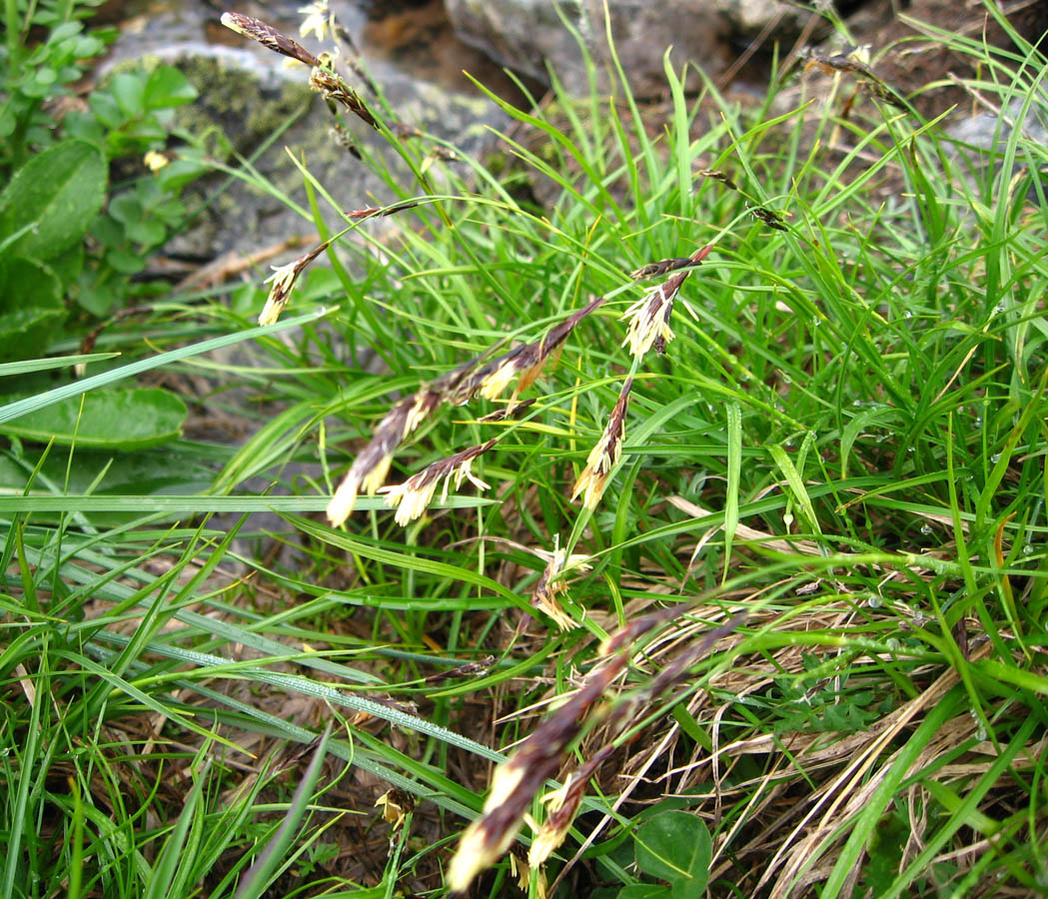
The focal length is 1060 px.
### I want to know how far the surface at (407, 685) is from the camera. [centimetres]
21.9 cm.

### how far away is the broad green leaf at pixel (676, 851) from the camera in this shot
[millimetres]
177 mm.

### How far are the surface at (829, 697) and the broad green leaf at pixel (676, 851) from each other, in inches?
1.4 in.

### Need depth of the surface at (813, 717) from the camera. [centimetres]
17.6 cm.

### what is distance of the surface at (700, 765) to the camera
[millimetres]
189 mm.

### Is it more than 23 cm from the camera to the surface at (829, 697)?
No.

